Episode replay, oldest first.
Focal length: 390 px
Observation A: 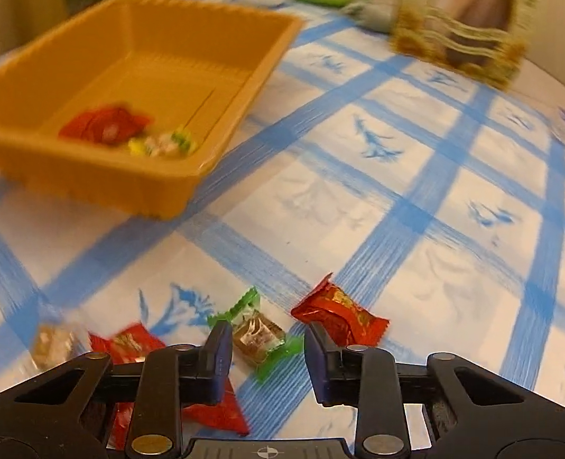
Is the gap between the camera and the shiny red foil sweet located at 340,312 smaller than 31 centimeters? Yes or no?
Yes

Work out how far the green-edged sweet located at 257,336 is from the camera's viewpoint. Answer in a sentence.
Looking through the camera, the green-edged sweet located at 257,336 is about 18.0 centimeters away.

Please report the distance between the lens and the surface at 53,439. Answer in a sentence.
Looking through the camera, the surface at 53,439 is about 5.1 centimeters away.

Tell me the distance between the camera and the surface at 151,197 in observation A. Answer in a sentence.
The surface at 151,197 in observation A lies at roughly 21.4 centimeters from the camera.

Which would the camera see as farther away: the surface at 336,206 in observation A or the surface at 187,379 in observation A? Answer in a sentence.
Given the surface at 336,206 in observation A and the surface at 187,379 in observation A, the farther one from the lens is the surface at 336,206 in observation A.

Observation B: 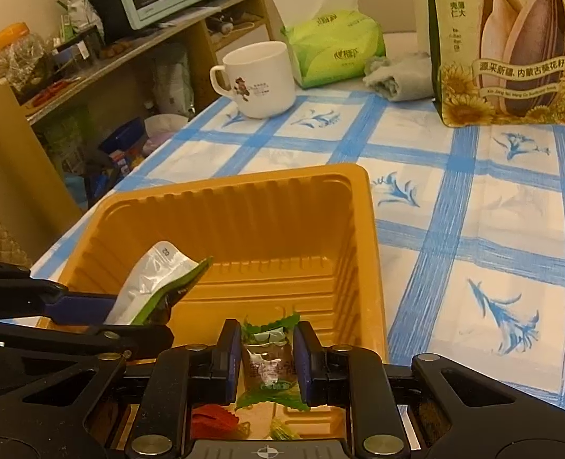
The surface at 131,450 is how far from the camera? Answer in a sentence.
The surface at 131,450 lies at roughly 5.3 centimeters from the camera.

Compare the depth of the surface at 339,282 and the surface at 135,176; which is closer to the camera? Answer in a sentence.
The surface at 339,282 and the surface at 135,176 differ in depth, and the closer of them is the surface at 339,282.

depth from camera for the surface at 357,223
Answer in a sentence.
The surface at 357,223 lies at roughly 23.1 centimeters from the camera.

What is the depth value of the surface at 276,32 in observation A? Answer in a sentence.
The range from the camera to the surface at 276,32 in observation A is 35.2 centimeters.

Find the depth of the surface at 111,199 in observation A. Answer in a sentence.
The depth of the surface at 111,199 in observation A is 22.7 centimeters.

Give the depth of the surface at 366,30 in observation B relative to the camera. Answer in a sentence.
In camera coordinates, the surface at 366,30 in observation B has a depth of 49.7 centimeters.

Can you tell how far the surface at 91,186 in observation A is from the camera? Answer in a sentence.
The range from the camera to the surface at 91,186 in observation A is 21.9 centimeters.

